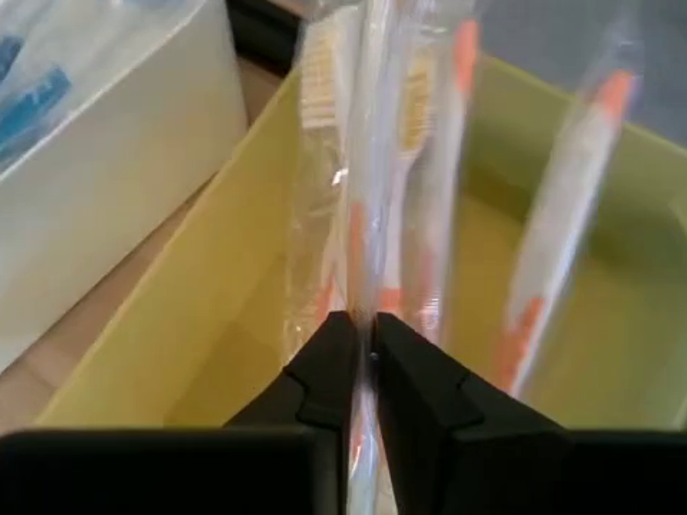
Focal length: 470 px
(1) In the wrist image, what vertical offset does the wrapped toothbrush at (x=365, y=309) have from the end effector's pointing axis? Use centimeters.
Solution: Up 0.4 cm
